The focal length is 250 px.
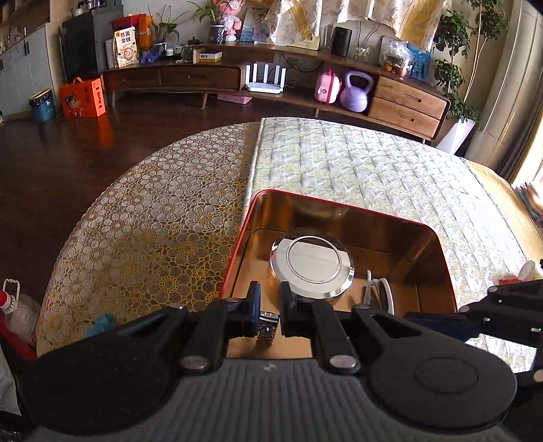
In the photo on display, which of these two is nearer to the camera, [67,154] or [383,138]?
[383,138]

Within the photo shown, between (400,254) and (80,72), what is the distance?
245.0 cm

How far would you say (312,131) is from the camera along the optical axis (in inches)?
16.64

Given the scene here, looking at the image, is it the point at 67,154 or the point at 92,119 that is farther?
the point at 92,119

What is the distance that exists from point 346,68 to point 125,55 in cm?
161.5

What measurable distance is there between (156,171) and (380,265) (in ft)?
1.05

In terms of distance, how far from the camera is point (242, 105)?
5.623 ft

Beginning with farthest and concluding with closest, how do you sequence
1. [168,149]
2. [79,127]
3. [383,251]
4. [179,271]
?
[79,127] > [168,149] > [383,251] > [179,271]

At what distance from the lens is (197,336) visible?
0.237 ft

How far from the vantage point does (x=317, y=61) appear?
4.980 ft

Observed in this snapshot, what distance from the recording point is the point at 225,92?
149.5 cm

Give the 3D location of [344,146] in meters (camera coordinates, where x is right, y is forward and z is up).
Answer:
(0.132, 0.417, 0.140)

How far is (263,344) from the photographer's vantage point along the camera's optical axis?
19.2cm

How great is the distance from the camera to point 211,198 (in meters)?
0.31

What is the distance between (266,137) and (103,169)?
115.4 cm

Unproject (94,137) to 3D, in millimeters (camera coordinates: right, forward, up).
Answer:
(-1170, 1334, 594)

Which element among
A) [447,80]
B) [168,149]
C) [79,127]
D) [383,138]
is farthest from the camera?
[79,127]

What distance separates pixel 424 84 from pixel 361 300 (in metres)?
1.83

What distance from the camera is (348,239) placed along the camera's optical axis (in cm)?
25.3

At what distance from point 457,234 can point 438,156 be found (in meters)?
0.26

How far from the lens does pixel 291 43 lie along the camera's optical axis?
53.84 inches

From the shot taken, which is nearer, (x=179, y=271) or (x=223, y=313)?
(x=223, y=313)

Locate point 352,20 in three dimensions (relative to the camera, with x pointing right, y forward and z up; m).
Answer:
(0.569, 1.234, 1.395)
